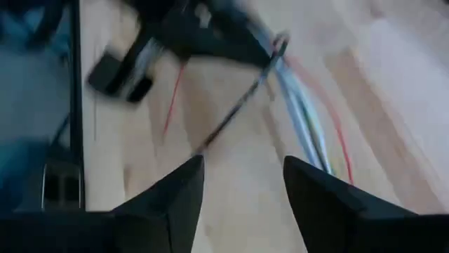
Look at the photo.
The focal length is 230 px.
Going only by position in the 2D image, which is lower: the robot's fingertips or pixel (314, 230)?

Pixel (314, 230) is lower in the 2D image.

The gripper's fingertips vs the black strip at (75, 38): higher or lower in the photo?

In the photo, the gripper's fingertips appear lower than the black strip at (75, 38).

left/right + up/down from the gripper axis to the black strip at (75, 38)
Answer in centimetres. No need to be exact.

To center the black strip at (75, 38) on the tool axis, the gripper moves 26 centimetres to the left and 6 centimetres up.

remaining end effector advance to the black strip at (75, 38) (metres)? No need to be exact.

About 0.31 metres along the axis.

